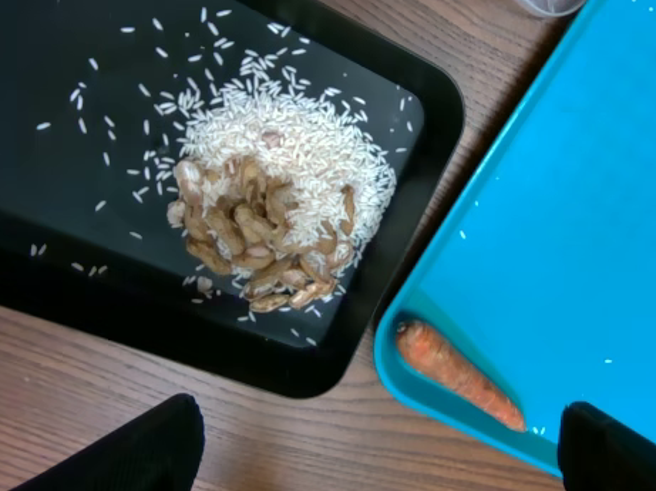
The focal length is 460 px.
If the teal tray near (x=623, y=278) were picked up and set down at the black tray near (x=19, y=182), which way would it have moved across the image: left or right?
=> left
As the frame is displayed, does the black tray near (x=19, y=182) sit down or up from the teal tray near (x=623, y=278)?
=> up
